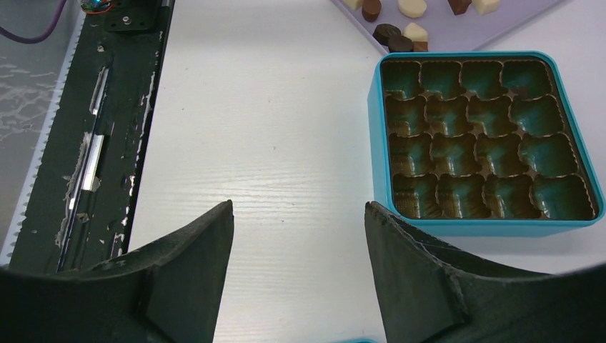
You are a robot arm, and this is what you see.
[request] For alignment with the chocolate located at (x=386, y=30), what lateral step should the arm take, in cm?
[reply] right 10.9 centimeters
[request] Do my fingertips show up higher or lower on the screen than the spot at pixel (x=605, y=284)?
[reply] higher
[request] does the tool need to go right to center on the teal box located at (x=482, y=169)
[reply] yes
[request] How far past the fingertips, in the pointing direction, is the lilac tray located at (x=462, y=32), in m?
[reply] 0.315 meters
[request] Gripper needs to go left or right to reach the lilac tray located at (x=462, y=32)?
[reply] right
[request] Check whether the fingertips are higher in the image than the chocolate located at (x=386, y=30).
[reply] no
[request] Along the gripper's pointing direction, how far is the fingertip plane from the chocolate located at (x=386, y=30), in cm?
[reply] 30.4 centimeters
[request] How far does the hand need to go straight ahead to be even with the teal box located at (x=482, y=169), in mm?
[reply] 104 millimeters
